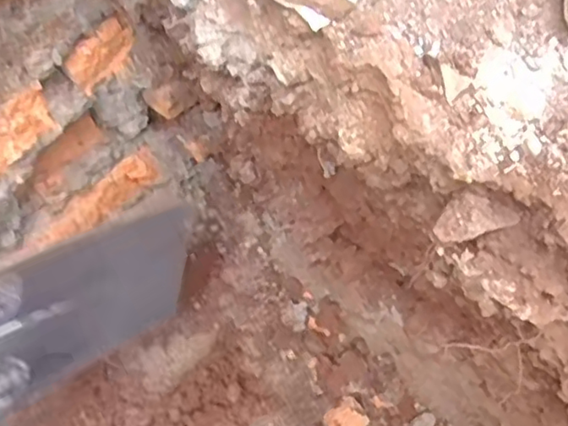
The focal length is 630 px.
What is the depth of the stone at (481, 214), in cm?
42.6
